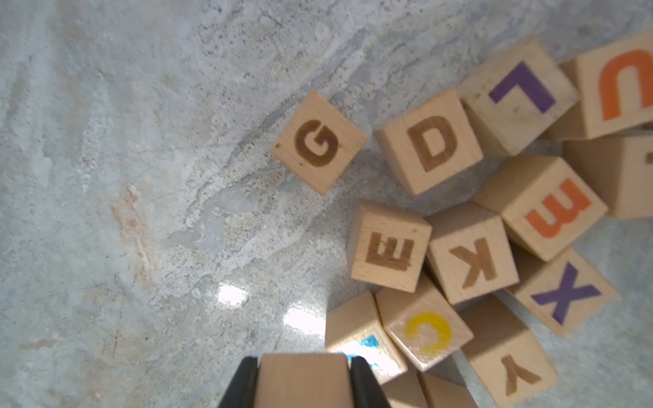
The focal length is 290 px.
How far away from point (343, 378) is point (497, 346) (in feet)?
0.284

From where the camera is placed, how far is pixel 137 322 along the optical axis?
171mm

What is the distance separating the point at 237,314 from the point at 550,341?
17.6 cm

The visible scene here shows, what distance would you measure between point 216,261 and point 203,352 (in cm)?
5.9

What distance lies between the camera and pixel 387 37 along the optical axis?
13.8cm

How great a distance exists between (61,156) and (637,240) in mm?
308

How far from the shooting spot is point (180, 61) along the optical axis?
142mm

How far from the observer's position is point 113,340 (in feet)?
0.570

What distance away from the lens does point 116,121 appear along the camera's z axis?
0.148m

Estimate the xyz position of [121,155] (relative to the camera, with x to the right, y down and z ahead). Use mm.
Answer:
(-114, -25, 151)

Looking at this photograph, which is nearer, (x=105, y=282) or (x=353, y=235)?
(x=353, y=235)

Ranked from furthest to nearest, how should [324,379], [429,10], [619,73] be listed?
1. [429,10]
2. [619,73]
3. [324,379]

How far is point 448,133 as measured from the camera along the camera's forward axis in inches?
4.62

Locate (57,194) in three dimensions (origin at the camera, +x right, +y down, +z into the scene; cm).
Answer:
(-15.8, -0.5, 15.6)

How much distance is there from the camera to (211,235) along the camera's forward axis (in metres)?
0.159

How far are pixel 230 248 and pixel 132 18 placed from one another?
4.79 inches

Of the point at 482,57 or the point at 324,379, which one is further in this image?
the point at 482,57

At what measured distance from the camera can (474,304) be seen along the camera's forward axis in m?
0.163

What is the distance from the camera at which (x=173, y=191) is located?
0.154 m

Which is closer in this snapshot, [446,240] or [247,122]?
[446,240]

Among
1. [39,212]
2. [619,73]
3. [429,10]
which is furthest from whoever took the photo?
[39,212]

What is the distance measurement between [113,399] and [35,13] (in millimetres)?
223

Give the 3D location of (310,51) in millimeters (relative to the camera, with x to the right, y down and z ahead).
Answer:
(-9, -69, 140)
